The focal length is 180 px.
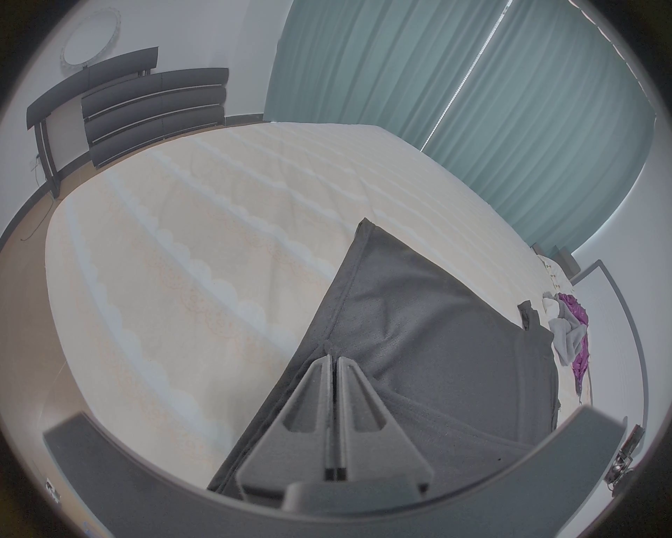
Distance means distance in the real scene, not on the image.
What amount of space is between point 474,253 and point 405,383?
34.7 centimetres

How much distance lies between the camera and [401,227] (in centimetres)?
27.2

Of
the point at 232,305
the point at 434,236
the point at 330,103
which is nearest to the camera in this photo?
the point at 232,305

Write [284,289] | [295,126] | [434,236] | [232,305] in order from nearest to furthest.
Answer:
[232,305] → [284,289] → [434,236] → [295,126]

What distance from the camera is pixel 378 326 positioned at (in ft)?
0.500

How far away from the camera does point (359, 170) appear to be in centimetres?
35.3

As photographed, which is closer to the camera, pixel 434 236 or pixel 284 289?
pixel 284 289

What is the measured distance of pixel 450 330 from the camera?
18.2 centimetres

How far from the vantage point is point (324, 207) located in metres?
0.232

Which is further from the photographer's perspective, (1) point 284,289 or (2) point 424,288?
(2) point 424,288

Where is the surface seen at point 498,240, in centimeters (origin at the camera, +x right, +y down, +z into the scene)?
(58.2, -10.2, 50.5)

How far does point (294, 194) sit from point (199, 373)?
0.221 metres

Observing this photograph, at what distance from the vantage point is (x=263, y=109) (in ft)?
5.213

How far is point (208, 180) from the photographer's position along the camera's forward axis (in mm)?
191

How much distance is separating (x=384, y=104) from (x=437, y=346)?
1744mm

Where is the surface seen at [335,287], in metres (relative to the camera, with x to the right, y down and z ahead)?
(0.000, 0.016, 0.164)

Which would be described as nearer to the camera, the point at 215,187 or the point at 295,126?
the point at 215,187

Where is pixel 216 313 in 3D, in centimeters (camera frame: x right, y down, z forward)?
(-8.6, 3.2, 11.5)

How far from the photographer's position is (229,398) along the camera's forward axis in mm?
89

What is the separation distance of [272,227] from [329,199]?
0.104m

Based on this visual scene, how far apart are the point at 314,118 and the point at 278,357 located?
2.079m

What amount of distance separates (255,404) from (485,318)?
11.96 inches

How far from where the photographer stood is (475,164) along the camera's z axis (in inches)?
41.67
